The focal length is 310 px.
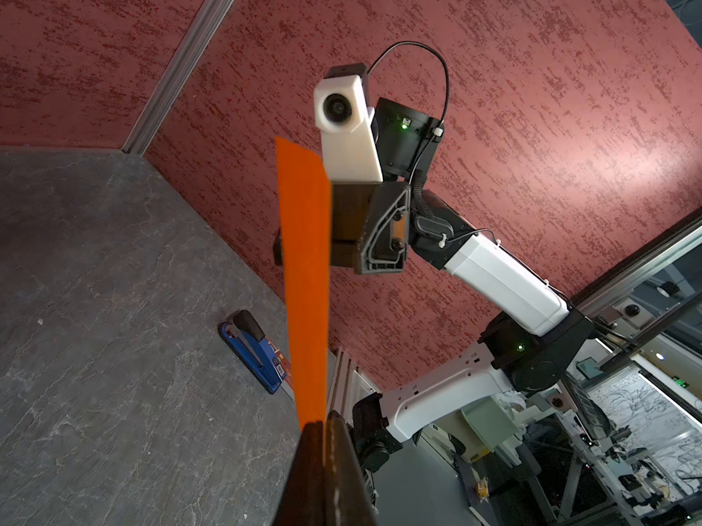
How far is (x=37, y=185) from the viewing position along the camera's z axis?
456 millimetres

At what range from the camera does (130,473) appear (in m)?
0.325

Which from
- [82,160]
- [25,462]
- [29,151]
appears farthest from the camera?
[82,160]

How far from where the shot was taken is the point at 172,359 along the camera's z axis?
452mm

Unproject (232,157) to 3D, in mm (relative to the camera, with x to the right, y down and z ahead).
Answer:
(-299, -246, 742)

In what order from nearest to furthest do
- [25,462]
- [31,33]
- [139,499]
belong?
[25,462] → [139,499] → [31,33]

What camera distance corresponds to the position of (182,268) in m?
0.594

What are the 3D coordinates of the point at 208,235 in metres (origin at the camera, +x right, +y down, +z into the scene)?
(-0.358, -0.064, 0.737)

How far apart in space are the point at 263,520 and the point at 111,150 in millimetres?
777

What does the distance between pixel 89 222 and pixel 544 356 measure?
2.368ft

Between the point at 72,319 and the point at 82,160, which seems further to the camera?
the point at 82,160

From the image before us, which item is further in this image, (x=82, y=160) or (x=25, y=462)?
(x=82, y=160)

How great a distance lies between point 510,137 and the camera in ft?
2.252

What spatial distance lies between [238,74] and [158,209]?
34.4 cm

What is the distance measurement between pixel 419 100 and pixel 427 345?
56.0 cm

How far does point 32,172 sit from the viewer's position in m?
0.462

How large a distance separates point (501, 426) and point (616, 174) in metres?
0.656

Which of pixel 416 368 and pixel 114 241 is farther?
pixel 416 368

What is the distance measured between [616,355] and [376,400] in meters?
0.440

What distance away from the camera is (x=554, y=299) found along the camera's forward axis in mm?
396

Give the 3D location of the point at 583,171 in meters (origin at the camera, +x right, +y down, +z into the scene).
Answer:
(0.487, -0.181, 0.695)

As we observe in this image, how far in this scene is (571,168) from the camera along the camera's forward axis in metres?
0.695

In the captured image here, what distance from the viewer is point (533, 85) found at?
657 millimetres
